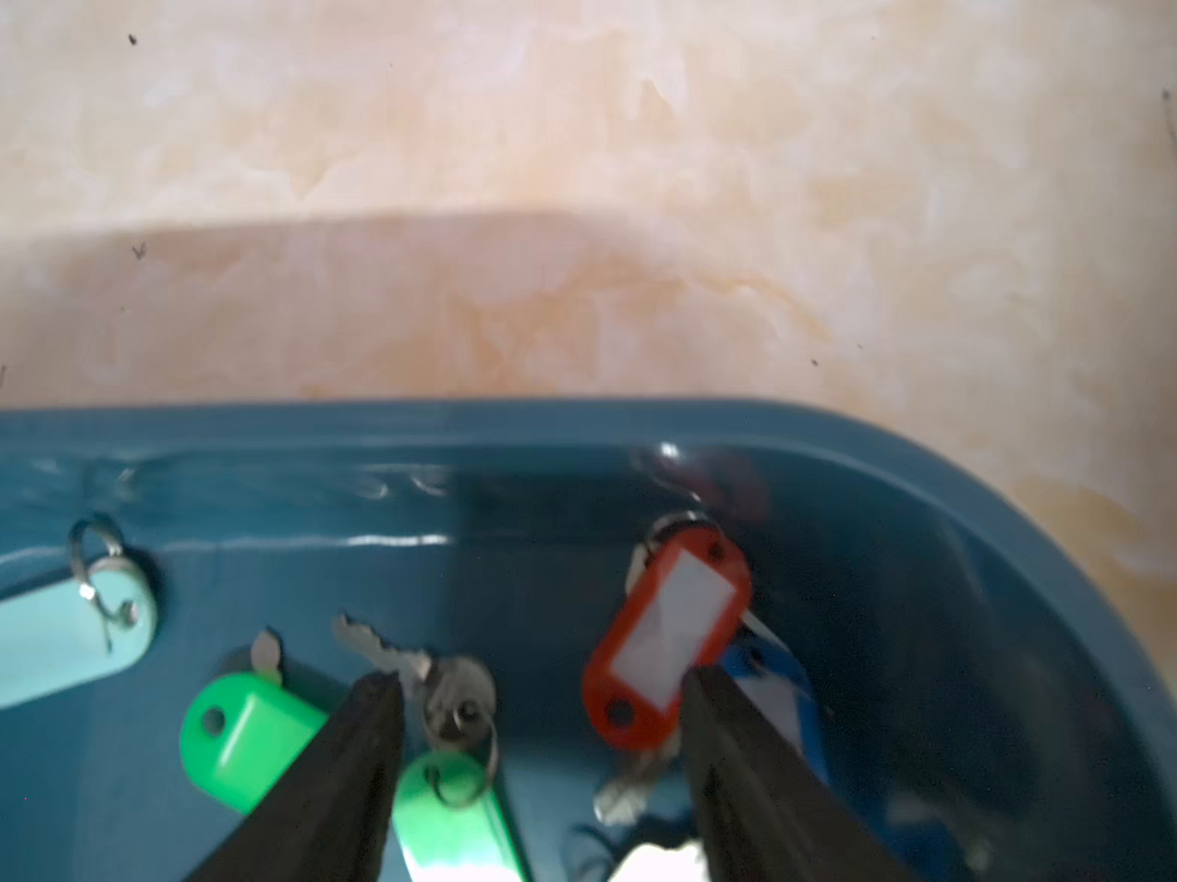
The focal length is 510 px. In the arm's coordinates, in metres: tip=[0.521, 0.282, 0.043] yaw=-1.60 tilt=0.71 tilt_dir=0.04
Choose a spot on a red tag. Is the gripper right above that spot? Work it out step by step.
Red tag: pixel (666, 642)
Where the gripper would land: (545, 683)
Error right in the image: about 0.027 m
Error up in the image: about 0.009 m
Image right, in the arm's axes = (cos(yaw), sin(yaw)) = (cos(-1.60), sin(-1.60)) = (-0.029, -1.000)
Image up, in the arm's axes = (-sin(yaw), cos(yaw)) = (1.000, -0.029)
Move = error right * image right + error up * image up = 0.027 * (-0.029, -1.000) + 0.009 * (1.000, -0.029) = (0.008, -0.027) m
Goal = tip + move = (0.521, 0.282) + (0.008, -0.027) = (0.529, 0.255) m
Distance to move = sqrt(0.008^2 + (-0.027)^2) = 0.028 m
Lined up (within 0.02 m)? 0.028 >= 0.02, so no
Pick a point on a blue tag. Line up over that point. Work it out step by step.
Blue tag: pixel (772, 682)
Where the gripper would land: (545, 683)
Error right in the image: about 0.049 m
Error up in the image: about 0.002 m
Image right, in the arm's axes = (cos(yaw), sin(yaw)) = (cos(-1.60), sin(-1.60)) = (-0.029, -1.000)
Image up, in the arm's axes = (-sin(yaw), cos(yaw)) = (1.000, -0.029)
Move = error right * image right + error up * image up = 0.049 * (-0.029, -1.000) + 0.002 * (1.000, -0.029) = (0.001, -0.049) m
Goal = tip + move = (0.521, 0.282) + (0.001, -0.049) = (0.522, 0.233) m
Distance to move = sqrt(0.001^2 + (-0.049)^2) = 0.049 m
Lined up to begin with (within 0.02 m)? 0.049 >= 0.02, so no
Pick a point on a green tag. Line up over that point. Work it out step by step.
Green tag: pixel (443, 816)
Where the gripper would land: (545, 683)
Error right in the image: about -0.021 m
Error up in the image: about -0.024 m
Image right, in the arm's axes = (cos(yaw), sin(yaw)) = (cos(-1.60), sin(-1.60)) = (-0.029, -1.000)
Image up, in the arm's axes = (-sin(yaw), cos(yaw)) = (1.000, -0.029)
Move = error right * image right + error up * image up = -0.021 * (-0.029, -1.000) + (-0.024) * (1.000, -0.029) = (-0.023, 0.022) m
Goal = tip + move = (0.521, 0.282) + (-0.023, 0.022) = (0.498, 0.304) m
Distance to move = sqrt((-0.023)^2 + 0.022^2) = 0.032 m
Lined up to begin with (within 0.02 m)? 0.032 >= 0.02, so no
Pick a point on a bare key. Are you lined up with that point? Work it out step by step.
Bare key: pixel (426, 665)
Where the gripper would land: (545, 683)
Error right in the image: about -0.027 m
Error up in the image: about 0.003 m
Image right, in the arm's axes = (cos(yaw), sin(yaw)) = (cos(-1.60), sin(-1.60)) = (-0.029, -1.000)
Image up, in the arm's axes = (-sin(yaw), cos(yaw)) = (1.000, -0.029)
Move = error right * image right + error up * image up = -0.027 * (-0.029, -1.000) + 0.003 * (1.000, -0.029) = (0.004, 0.027) m
Goal = tip + move = (0.521, 0.282) + (0.004, 0.027) = (0.525, 0.309) m
Distance to move = sqrt(0.004^2 + 0.027^2) = 0.027 m
Lined up (within 0.02 m)? 0.027 >= 0.02, so no
